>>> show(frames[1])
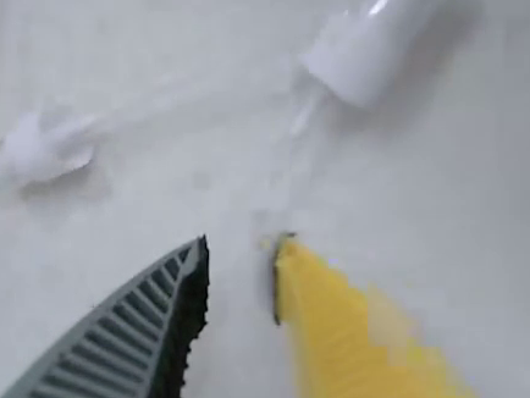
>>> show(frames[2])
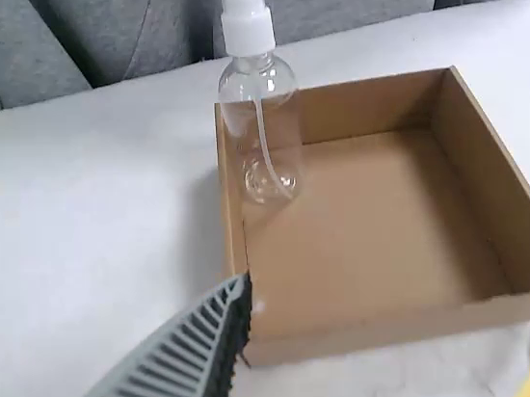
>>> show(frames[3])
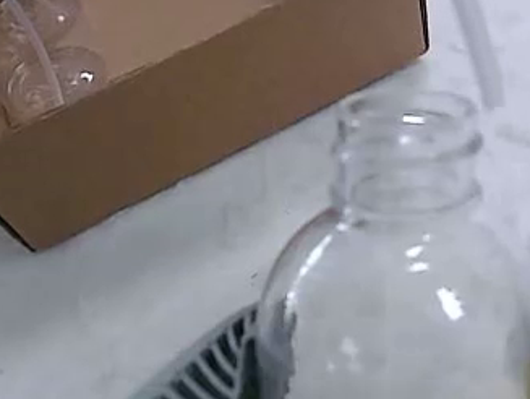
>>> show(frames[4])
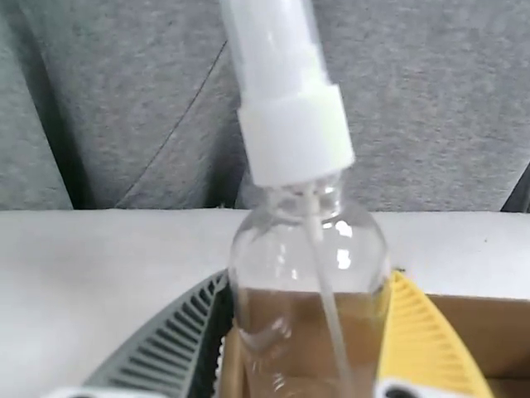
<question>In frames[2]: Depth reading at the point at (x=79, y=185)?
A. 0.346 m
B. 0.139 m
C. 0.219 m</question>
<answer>A</answer>
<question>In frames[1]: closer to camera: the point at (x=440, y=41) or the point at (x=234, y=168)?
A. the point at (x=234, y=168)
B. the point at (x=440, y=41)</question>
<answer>B</answer>
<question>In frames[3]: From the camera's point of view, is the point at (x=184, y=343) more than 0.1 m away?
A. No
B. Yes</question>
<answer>B</answer>
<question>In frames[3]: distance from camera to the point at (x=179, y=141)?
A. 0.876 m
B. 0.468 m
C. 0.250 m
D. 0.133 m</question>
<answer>C</answer>
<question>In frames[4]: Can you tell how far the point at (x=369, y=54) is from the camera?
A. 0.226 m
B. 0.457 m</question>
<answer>A</answer>
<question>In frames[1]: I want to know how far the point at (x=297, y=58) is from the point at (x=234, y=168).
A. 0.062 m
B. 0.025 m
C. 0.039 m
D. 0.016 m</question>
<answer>C</answer>
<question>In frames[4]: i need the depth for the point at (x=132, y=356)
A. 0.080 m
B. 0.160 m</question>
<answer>A</answer>
